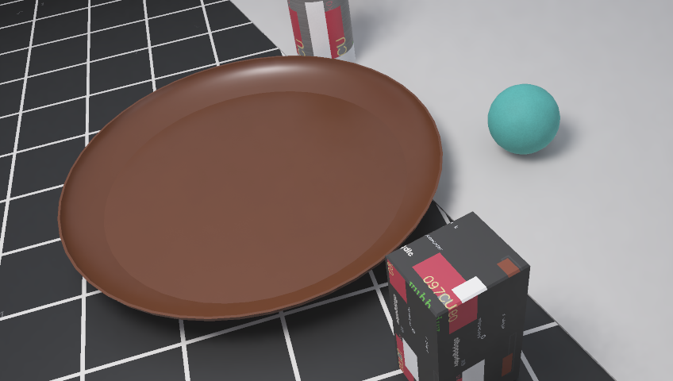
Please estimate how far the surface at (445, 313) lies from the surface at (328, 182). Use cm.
18.3

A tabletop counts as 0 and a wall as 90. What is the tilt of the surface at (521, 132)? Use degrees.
75

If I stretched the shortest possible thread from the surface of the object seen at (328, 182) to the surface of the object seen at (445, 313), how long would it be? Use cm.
4.1

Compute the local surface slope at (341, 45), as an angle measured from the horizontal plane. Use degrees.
90

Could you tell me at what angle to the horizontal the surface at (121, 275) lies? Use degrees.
26

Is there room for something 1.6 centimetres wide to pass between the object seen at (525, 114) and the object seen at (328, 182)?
Yes.

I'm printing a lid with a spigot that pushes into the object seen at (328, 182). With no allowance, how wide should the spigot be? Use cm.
23.3

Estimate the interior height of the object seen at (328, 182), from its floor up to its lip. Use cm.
1.6

